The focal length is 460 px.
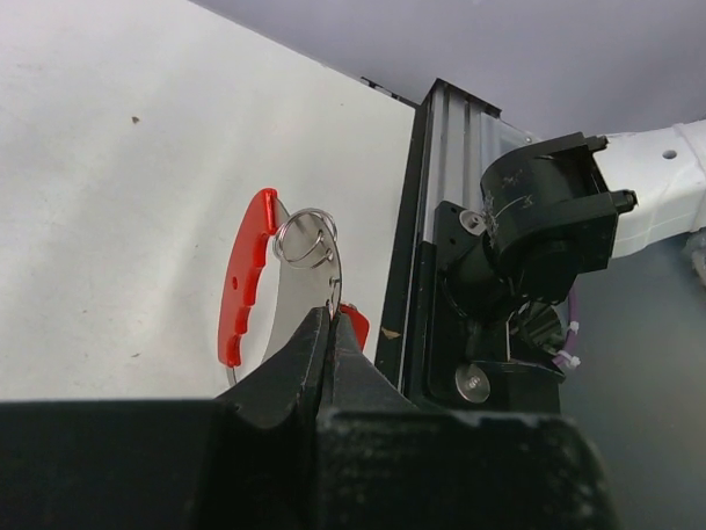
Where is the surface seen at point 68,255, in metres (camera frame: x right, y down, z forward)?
(-0.178, -0.006, 0.280)

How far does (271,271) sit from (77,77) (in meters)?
0.227

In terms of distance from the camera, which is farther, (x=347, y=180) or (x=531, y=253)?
(x=347, y=180)

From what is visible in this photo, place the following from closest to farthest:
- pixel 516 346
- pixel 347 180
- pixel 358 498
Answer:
pixel 358 498, pixel 516 346, pixel 347 180

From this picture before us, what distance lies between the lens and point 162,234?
313 mm

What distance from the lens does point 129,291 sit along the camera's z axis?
0.283 meters

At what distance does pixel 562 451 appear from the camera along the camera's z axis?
32 millimetres

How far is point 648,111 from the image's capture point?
558 millimetres

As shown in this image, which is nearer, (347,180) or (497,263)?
(497,263)

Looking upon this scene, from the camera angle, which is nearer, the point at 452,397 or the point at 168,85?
the point at 452,397

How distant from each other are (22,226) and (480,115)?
1.623 feet

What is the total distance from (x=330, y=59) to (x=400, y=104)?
4.57 inches

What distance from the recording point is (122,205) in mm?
313

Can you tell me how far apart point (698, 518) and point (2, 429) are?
1.585 ft

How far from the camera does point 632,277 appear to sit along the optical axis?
508 mm

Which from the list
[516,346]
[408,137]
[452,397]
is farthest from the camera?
[408,137]

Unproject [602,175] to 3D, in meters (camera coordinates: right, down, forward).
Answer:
(0.145, -0.052, 0.267)

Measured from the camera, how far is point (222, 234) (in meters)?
0.332

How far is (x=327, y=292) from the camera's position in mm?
156

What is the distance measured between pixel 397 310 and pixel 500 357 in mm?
90

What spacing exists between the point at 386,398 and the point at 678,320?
0.547 m

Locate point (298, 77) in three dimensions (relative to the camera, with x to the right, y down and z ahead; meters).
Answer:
(-0.056, -0.194, 0.471)

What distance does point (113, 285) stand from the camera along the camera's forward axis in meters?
0.280
